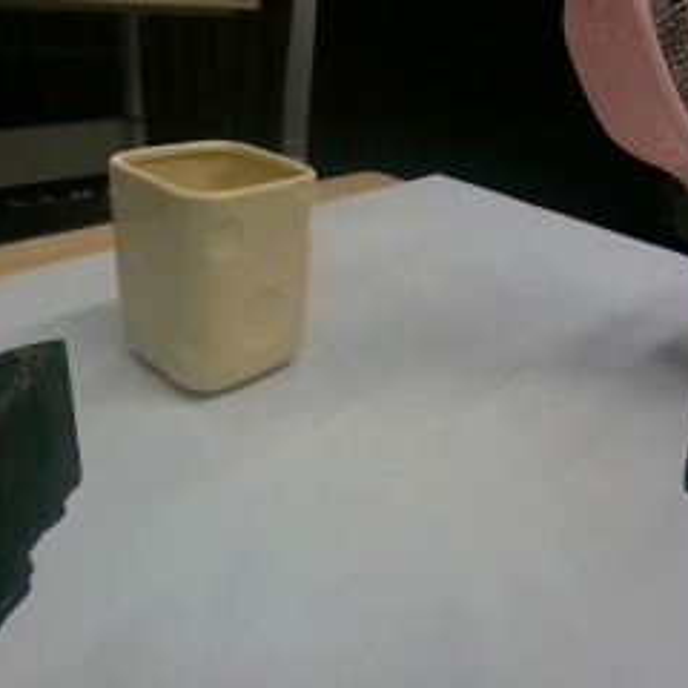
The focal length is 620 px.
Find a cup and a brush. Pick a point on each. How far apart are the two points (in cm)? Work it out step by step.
Cup: at (210, 259), depth ≈ 27.9 cm
Brush: at (657, 87), depth ≈ 27.9 cm
Gap across the image ≈ 21.6 cm
Depth gap = 27.9 − 27.9 = 0.0 cm
Straight-line distance = √(gap across the image² + depth gap²) = √(21.6² + 0.0²) = 21.6 cm
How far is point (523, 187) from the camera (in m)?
1.213
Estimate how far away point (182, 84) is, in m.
2.233
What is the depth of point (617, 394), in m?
0.366
